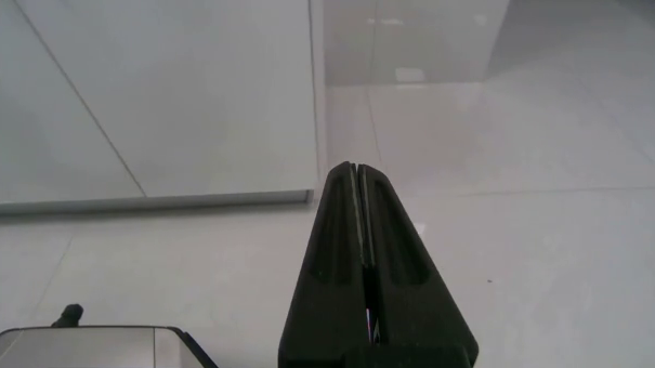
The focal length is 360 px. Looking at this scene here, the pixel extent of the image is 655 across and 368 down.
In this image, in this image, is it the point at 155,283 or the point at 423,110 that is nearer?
the point at 155,283

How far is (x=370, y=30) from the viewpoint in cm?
105.9

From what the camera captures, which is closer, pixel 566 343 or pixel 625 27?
pixel 566 343

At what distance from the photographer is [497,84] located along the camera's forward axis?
3.770 ft

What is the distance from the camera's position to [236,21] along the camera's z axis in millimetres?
500

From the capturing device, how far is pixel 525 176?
912 millimetres

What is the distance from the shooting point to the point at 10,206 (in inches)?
34.12

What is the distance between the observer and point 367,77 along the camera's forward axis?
1.183 meters

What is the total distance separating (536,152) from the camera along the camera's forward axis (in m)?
0.965

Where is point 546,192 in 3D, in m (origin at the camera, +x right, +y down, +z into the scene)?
(0.551, 0.021, 0.879)

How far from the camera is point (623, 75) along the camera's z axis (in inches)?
45.90

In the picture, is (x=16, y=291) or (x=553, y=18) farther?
(x=553, y=18)

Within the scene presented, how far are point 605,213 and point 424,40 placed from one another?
68.4 cm

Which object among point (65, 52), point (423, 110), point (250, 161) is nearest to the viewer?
point (65, 52)

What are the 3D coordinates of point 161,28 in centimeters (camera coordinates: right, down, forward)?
(-23.5, -22.1, 50.3)

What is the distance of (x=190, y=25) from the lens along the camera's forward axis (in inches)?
19.79

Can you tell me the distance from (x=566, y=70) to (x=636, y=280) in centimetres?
76.4

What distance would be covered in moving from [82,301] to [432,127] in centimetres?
96.8

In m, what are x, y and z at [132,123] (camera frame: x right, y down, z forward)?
(-0.347, -0.107, 0.630)

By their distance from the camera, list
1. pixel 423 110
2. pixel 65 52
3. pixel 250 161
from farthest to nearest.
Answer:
pixel 423 110, pixel 250 161, pixel 65 52

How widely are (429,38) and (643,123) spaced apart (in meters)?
0.676

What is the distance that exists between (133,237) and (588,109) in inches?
52.19

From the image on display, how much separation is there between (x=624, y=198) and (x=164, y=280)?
1110 millimetres
